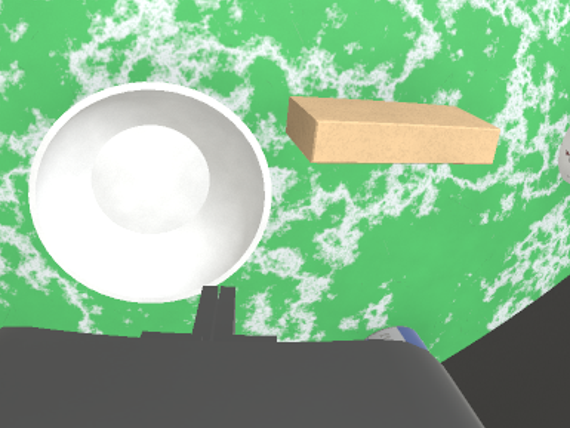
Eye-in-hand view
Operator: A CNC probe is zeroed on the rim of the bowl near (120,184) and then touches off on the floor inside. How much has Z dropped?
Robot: 2.8 centimetres
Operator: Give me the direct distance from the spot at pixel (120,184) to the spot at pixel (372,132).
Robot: 13.6 centimetres
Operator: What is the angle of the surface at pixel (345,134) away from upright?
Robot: 90°
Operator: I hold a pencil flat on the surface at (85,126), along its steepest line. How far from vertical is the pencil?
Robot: 46°
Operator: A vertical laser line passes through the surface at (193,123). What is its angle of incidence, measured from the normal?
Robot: 37°
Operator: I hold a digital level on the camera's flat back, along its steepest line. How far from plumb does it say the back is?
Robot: 58°
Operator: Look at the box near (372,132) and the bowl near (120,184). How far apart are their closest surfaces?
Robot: 1.9 centimetres
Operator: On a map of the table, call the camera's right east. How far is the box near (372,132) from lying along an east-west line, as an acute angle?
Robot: 6°
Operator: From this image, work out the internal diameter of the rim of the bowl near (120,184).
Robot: 11.6 centimetres
